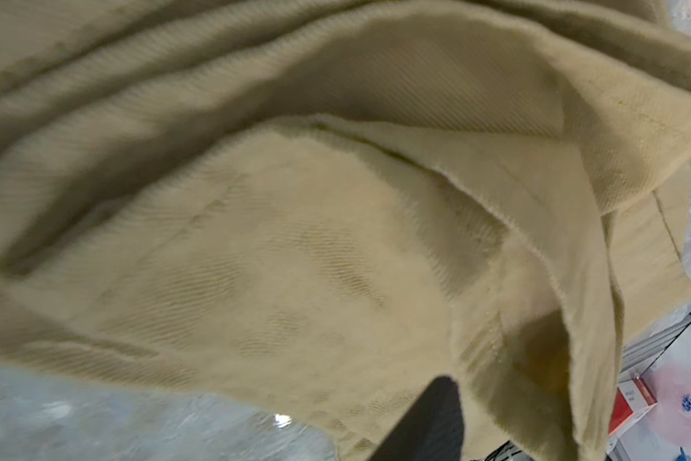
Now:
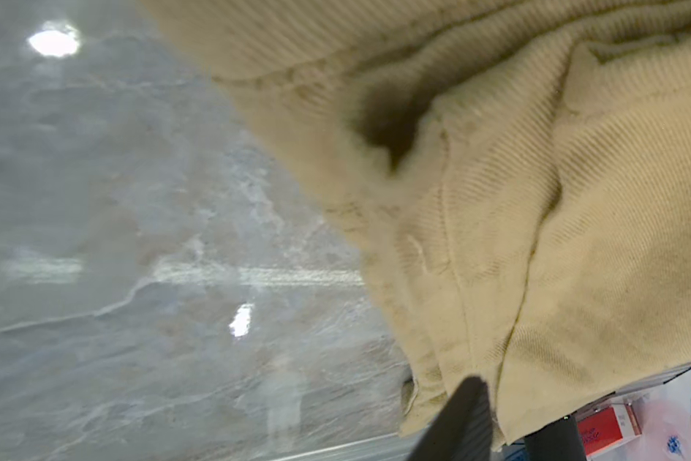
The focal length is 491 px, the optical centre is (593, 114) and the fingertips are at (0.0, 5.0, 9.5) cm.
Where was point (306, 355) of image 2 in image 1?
[190, 445]
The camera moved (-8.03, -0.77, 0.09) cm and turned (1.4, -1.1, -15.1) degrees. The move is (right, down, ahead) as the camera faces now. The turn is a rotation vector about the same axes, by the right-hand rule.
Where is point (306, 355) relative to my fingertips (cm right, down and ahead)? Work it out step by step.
In image 1: (190, 445)
Lens distortion: small
Corrected for the turn = (190, 445) rotated by (-1.4, 1.1, 15.1) degrees = (127, 341)
Disparity in x = 127 - 306 = -179 px
Pixels from centre = 127 - 593 = -466 px
Depth = (focal length * move right - pixels from centre * move ahead) / disparity = (491 * (-8.03) - (-466) * 0.09) / (-179) = (-3942.73 - (-41.94)) / (-179) = -3900.79 / (-179) = 21.8 cm
Right of the camera ≈ -12.7 cm
Down from the camera ≈ 10.0 cm
Offset = (right, down, depth) - fingertips = (-12.7, 10.0, 21.8) - (0.0, 5.0, 9.5) = (-12.7, 5.0, 12.3) cm
Between the fingers? no
